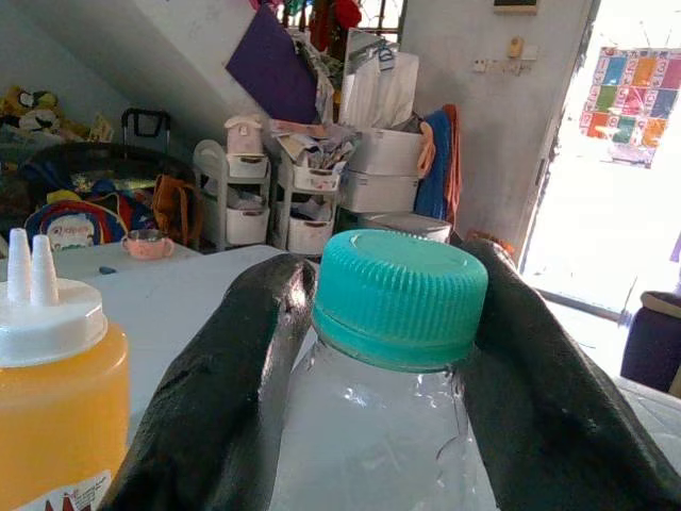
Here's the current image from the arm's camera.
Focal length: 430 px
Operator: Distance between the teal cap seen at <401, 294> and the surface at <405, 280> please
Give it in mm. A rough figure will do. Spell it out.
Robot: two millimetres
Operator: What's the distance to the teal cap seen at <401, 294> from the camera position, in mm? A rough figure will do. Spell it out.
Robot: sixty-seven millimetres
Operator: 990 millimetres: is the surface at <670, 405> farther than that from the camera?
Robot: no
